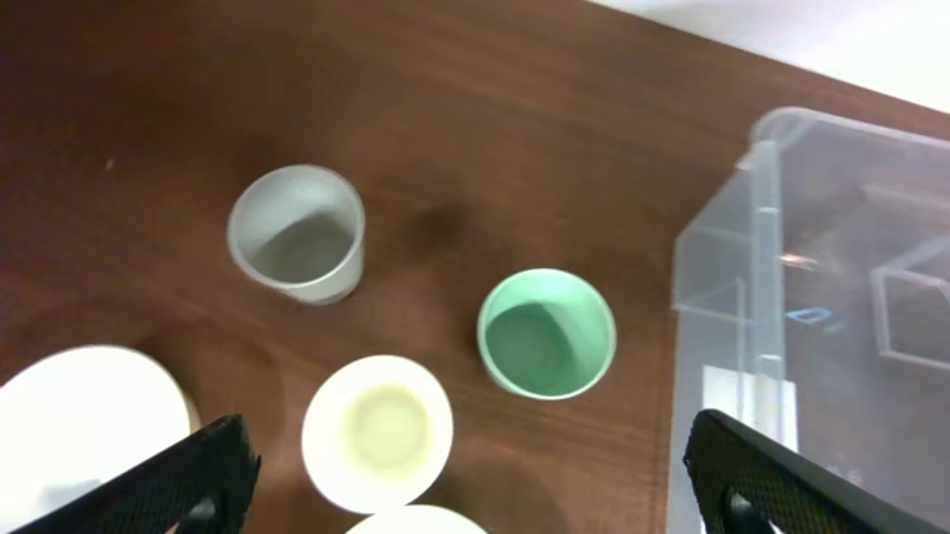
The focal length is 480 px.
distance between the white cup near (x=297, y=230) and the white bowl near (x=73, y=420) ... 185 mm
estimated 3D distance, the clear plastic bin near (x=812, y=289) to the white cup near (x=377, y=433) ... 360 mm
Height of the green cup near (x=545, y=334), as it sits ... 81 mm
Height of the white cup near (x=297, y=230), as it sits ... 87 mm
